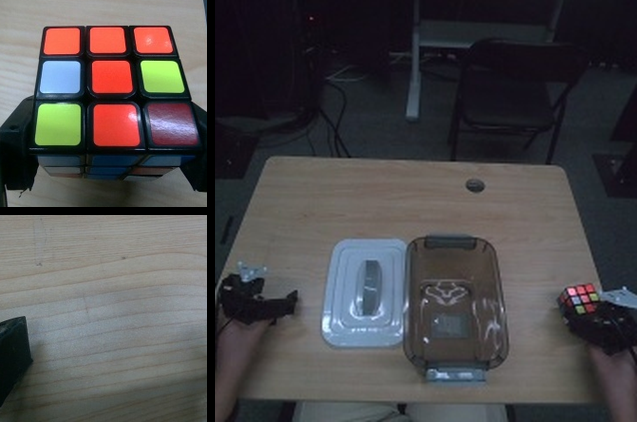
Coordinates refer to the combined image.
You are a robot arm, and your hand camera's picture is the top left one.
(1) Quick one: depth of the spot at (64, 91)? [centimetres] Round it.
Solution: 8cm.
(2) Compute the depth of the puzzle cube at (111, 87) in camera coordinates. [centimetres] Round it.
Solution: 8cm.
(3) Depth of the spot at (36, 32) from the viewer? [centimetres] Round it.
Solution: 19cm.
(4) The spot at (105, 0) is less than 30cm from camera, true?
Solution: Yes.
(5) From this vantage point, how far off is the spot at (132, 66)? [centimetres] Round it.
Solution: 9cm.
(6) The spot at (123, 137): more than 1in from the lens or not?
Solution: Yes.
